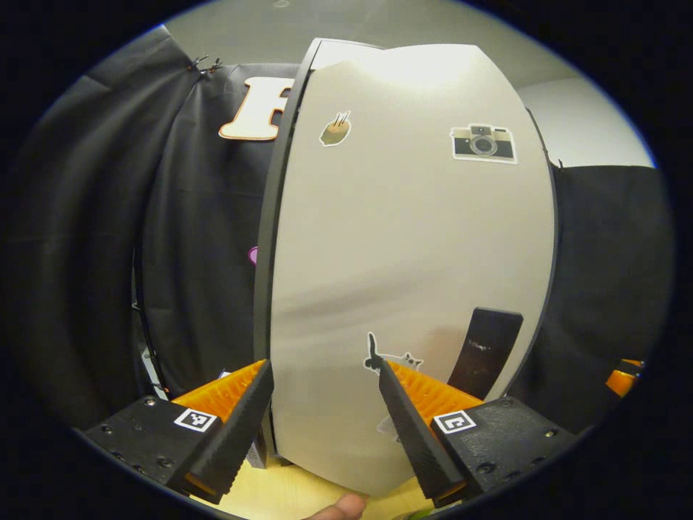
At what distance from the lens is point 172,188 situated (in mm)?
481

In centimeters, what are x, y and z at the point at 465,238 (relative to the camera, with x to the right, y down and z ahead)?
(8.7, -1.8, 15.2)

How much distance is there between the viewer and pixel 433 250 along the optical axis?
165 mm

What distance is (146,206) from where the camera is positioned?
17.08 inches

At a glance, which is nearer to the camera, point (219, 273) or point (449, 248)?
point (449, 248)

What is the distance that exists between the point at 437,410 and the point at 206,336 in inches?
27.17

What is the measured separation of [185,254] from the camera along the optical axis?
52.3cm

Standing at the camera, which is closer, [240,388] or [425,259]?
[240,388]

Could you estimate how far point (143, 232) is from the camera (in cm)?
43.7

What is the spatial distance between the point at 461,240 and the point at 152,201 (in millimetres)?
695

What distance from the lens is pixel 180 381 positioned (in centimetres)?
50.7

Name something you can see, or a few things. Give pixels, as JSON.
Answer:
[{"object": "cat sticker", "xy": [390, 356]}, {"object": "dark handle", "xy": [484, 352]}, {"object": "small brown sticker", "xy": [334, 131]}]

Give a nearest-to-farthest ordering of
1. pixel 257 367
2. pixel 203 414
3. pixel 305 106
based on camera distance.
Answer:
pixel 203 414, pixel 257 367, pixel 305 106

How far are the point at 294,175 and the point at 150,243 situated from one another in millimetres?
520

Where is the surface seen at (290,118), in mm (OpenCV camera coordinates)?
(-67, -206, 236)

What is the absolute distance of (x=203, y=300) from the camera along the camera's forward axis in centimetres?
55.3

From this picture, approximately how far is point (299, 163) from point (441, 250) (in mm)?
180

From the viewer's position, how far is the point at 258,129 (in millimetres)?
522
